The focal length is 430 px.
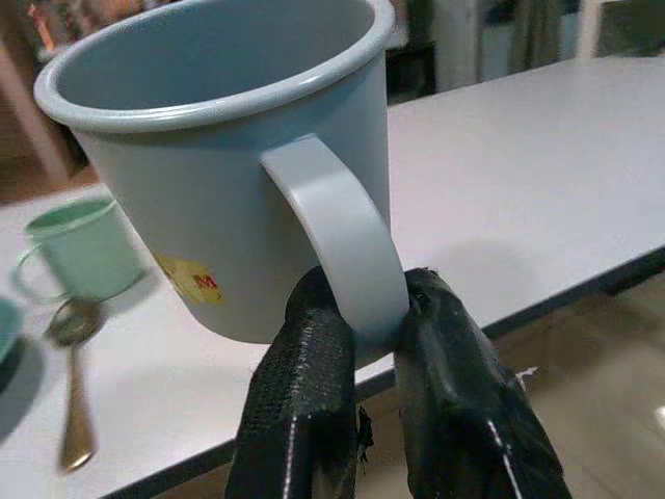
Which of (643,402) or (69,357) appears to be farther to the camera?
(643,402)

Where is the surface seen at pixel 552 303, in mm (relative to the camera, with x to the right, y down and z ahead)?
(141, 34, 276)

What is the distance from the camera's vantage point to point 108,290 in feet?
1.164

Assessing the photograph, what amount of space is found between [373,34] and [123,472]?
236 mm

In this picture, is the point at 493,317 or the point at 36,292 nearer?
the point at 493,317

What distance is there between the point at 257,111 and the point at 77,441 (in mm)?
247

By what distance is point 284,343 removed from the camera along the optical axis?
6.8 cm

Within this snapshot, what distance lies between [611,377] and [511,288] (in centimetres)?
89.4

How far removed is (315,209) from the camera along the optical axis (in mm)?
70

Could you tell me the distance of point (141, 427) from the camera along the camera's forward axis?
0.239 meters

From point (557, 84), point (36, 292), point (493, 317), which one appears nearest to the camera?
point (493, 317)

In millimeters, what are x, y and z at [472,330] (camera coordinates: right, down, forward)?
(22, 13, 68)

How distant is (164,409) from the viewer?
24.8 centimetres

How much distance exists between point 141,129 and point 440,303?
6.2 centimetres

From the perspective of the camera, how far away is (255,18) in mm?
135

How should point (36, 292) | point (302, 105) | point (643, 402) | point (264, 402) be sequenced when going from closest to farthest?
point (264, 402)
point (302, 105)
point (36, 292)
point (643, 402)

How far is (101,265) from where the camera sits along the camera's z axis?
353 millimetres

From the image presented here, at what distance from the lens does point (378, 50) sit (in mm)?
90

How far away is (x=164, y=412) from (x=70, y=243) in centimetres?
17.7

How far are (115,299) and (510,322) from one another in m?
0.304

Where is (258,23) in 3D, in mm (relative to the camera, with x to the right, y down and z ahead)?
(-25, -74, 136)

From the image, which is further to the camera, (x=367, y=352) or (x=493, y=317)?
(x=493, y=317)

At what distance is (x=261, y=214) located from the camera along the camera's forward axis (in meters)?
0.093
